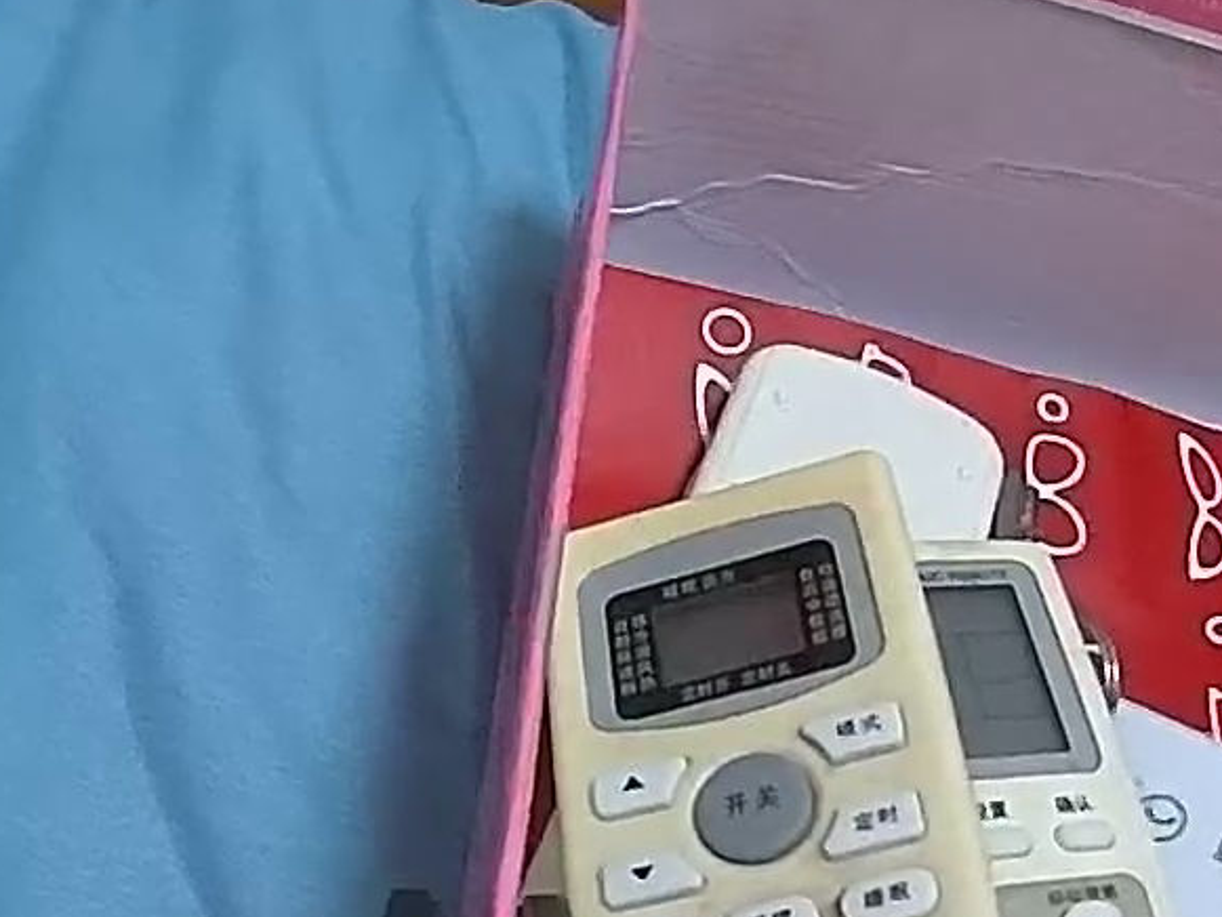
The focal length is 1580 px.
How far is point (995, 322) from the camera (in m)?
0.309
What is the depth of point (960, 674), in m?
0.224
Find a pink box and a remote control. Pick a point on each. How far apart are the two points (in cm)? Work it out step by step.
Pink box: at (972, 125), depth ≈ 28.0 cm
Remote control: at (751, 722), depth ≈ 20.4 cm
Difference in the image plane ≈ 11.9 cm
Depth difference = 28.0 - 20.4 = 7.6 cm
Distance = √(difference in the image plane² + depth difference²) = √(11.9² + 7.6²) = 14.1 cm
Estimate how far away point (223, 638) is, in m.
0.263
